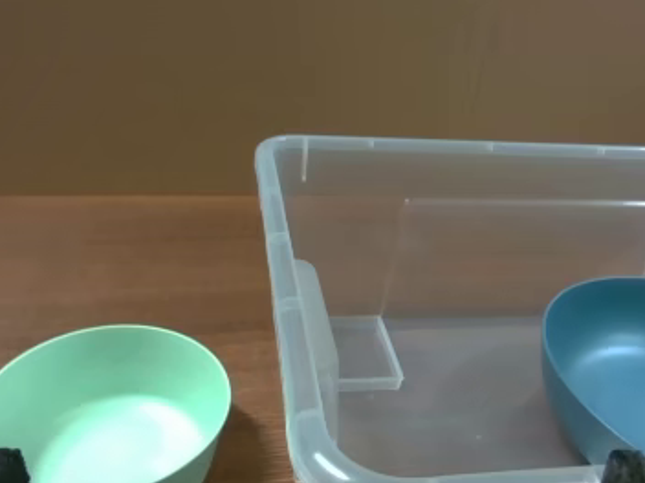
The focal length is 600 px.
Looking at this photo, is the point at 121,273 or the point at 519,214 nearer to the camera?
the point at 519,214

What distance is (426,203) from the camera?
39.2cm

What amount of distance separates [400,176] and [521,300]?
14.2cm

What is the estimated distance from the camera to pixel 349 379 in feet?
1.216

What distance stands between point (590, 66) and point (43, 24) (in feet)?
1.698

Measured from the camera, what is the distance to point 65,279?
0.459 metres

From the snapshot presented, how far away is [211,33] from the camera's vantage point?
0.537 m

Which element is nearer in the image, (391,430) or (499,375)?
(391,430)

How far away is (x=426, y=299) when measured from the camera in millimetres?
427

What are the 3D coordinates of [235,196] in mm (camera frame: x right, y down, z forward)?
(-90, -46, 616)

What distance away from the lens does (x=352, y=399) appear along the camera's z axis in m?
0.357

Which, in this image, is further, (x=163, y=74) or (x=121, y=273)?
(x=163, y=74)

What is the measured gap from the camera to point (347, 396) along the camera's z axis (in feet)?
1.180

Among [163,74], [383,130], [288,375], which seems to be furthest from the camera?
[383,130]

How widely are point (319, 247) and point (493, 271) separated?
128 millimetres

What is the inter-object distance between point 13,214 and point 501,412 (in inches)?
17.97

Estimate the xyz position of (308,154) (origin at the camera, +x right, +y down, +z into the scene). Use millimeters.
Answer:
(-8, -53, 366)

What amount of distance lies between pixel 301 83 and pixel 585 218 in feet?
0.949

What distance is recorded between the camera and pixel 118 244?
1.680ft

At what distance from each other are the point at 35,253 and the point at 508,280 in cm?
37.7

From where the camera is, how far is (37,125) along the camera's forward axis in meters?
0.553

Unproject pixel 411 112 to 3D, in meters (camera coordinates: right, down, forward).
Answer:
(0.089, -0.128, 0.601)

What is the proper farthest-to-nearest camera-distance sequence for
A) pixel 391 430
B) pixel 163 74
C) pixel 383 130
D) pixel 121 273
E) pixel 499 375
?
pixel 383 130 → pixel 163 74 → pixel 121 273 → pixel 499 375 → pixel 391 430
